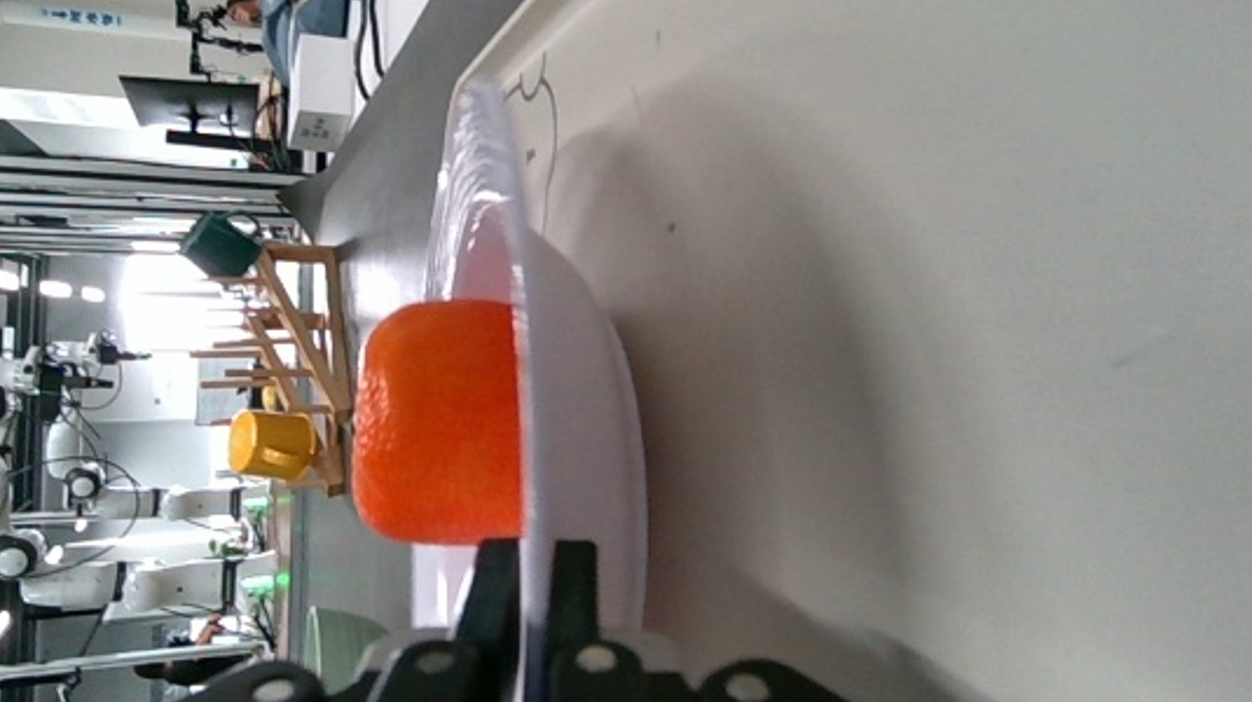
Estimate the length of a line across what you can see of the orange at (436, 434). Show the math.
True size ≈ 5.9 cm
Opposite edges: (436, 303), (436, 541)
Apparent size = 541 - 303 = 238 px
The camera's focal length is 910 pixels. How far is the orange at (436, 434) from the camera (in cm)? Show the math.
Depth = focal length * true size / apparent size = 910 * 5.9 / 238 = 22.6 cm
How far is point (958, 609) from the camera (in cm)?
12.1
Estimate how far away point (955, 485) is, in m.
0.12
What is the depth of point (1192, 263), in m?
0.09
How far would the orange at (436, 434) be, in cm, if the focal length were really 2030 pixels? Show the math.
Depth = focal length * true size / apparent size = 2030 * 5.9 / 238 = 50.3 cm
